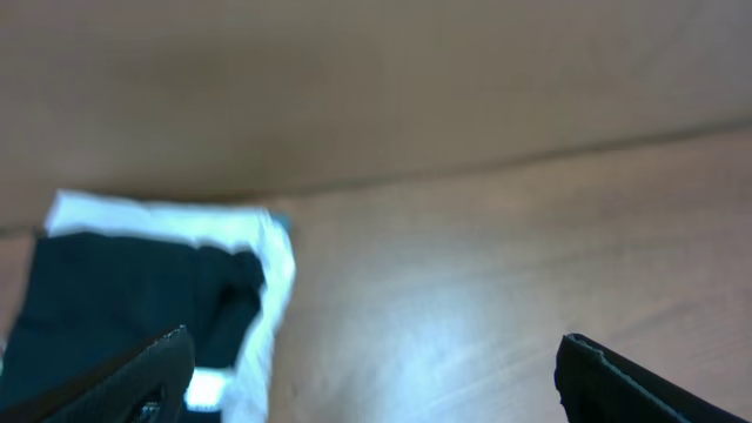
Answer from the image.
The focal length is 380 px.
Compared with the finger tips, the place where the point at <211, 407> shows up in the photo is lower.
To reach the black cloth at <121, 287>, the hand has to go left.
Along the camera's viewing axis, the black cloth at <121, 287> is 329 millimeters out.
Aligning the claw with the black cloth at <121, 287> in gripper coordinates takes 222 millimeters to the left and 131 millimeters down.
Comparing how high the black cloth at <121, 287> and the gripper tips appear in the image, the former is higher.
